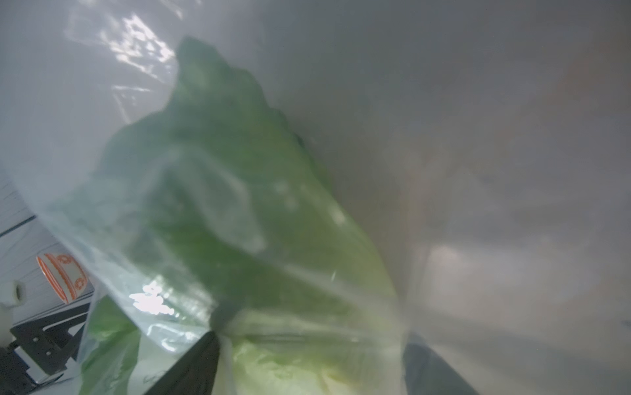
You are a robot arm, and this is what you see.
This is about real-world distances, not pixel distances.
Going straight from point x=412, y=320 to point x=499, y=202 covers 3 inches.
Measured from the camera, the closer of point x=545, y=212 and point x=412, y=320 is point x=545, y=212.
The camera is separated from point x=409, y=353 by 3 inches.
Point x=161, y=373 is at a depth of 5 inches.
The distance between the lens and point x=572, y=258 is 4 inches.
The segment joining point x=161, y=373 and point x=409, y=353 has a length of 6 inches.
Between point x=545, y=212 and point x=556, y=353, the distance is 3 inches.
